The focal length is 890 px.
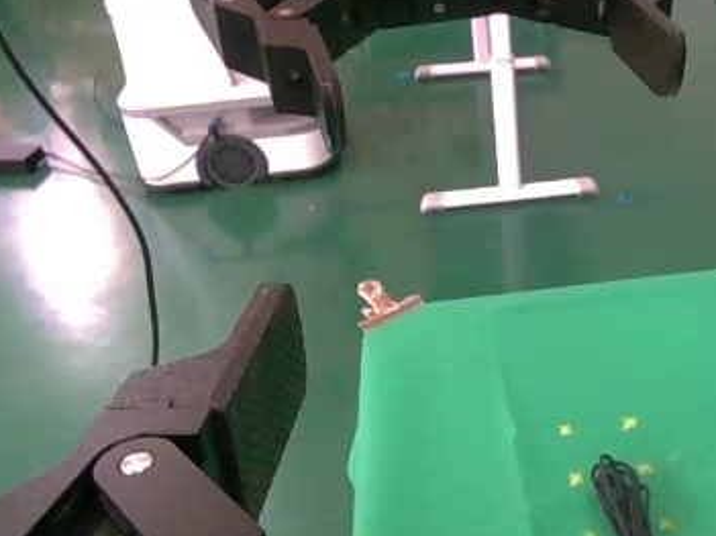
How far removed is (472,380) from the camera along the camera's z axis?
2.823 feet

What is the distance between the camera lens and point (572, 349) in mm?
876

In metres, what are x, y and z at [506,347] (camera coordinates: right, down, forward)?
(0.152, 0.081, 0.892)

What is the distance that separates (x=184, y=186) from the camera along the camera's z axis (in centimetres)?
154.4

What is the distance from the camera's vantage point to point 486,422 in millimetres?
807

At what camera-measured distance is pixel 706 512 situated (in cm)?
68.1

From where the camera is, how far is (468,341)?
2.984 ft

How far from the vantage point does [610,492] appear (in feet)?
2.285

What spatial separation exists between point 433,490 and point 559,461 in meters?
0.111

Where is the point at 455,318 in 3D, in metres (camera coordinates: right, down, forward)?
(0.106, 0.054, 0.943)

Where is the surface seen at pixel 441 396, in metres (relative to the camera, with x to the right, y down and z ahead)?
(0.082, 0.122, 0.849)

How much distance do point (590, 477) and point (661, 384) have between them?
0.139 metres

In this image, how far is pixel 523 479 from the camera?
2.442ft

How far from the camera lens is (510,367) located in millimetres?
867
